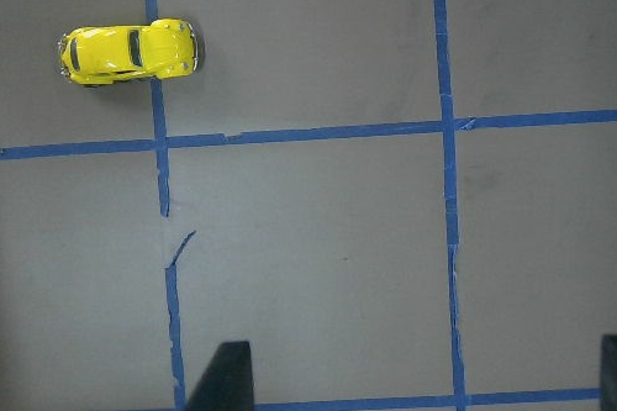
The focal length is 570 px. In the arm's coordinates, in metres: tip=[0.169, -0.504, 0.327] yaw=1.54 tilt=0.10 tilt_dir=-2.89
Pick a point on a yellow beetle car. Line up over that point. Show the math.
Yellow beetle car: pixel (107, 56)
Where the gripper would land: (407, 212)
Gap right in the image ~ -0.235 m
Gap up in the image ~ 0.132 m
Image right, in the arm's axes = (cos(yaw), sin(yaw)) = (cos(1.54), sin(1.54)) = (0.031, 1.000)
Image up, in the arm's axes = (-sin(yaw), cos(yaw)) = (-1.000, 0.031)
Move = gap right * image right + gap up * image up = -0.235 * (0.031, 1.000) + 0.132 * (-1.000, 0.031) = (-0.139, -0.231) m
Goal = tip + move = (0.169, -0.504) + (-0.139, -0.231) = (0.030, -0.735) m
Length of the move = sqrt((-0.139)**2 + (-0.231)**2) = 0.270 m
Lined up to begin with (within 0.02 m)? 0.270 >= 0.02, so no
